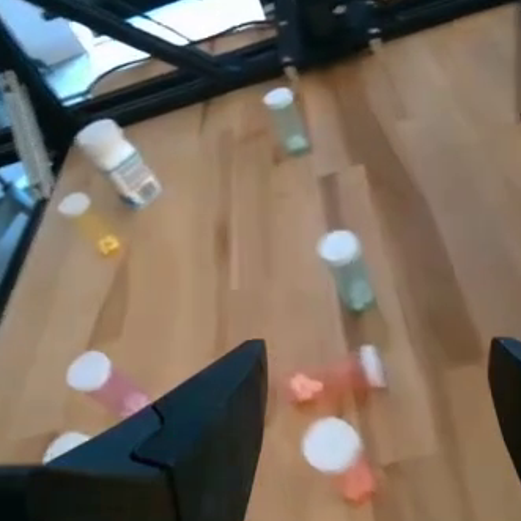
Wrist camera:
1. From the camera's view, which way would the pink bottle @ <95, 378> have to be slid to move it toward the gripper, right or left?
Right.
2. For a vector drawn from the pink bottle @ <95, 378> to the white cap @ <332, 443> in image coordinates, does its horizontal component point right or left?
Right.
